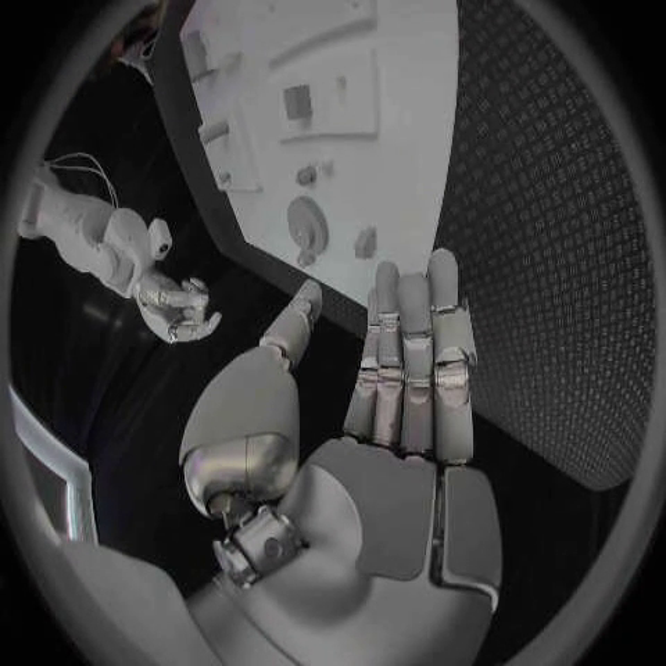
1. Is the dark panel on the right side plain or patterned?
Patterned
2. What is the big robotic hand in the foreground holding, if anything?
Nothing
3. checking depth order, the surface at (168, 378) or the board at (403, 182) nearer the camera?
The board at (403, 182).
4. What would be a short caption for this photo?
Robot hand reaching toward a board
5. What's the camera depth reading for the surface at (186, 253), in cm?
Approx. 85.9 cm.
